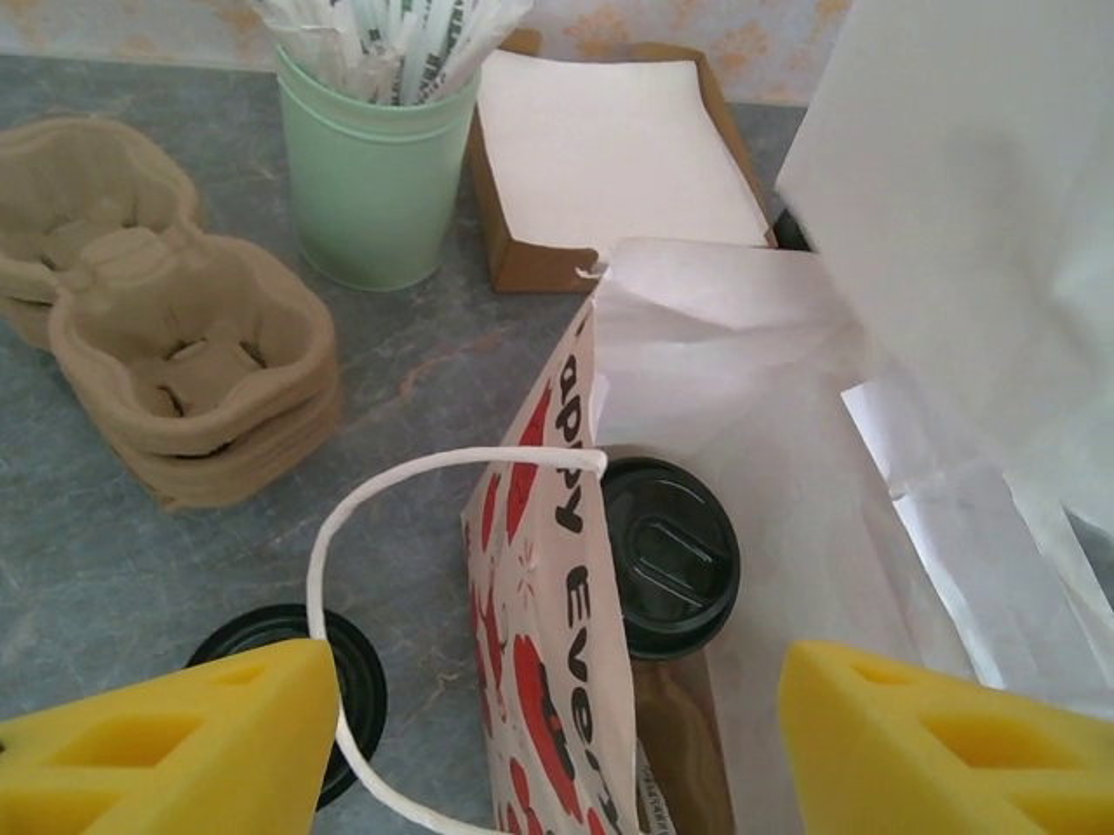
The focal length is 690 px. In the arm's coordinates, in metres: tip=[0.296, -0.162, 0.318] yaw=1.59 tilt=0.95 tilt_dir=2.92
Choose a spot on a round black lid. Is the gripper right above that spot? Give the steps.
Round black lid: pixel (671, 554)
Spot straight below the gripper: (387, 733)
Offset right in the image ≈ 0.103 m
Offset up in the image ≈ 0.067 m
Image right, in the arm's axes = (cos(yaw), sin(yaw)) = (cos(1.59), sin(1.59)) = (-0.019, 1.000)
Image up, in the arm's axes = (-sin(yaw), cos(yaw)) = (-1.000, -0.019)
Move = offset right × image right + offset up × image up = 0.103 × (-0.019, 1.000) + 0.067 × (-1.000, -0.019) = (-0.069, 0.102) m
New position = tip + move = (0.296, -0.162) + (-0.069, 0.102) = (0.227, -0.060) m
Length of the move = √((-0.069)² + 0.102²) = 0.123 m
Lined up (within 0.02 m)? 0.123 ≥ 0.02, so no
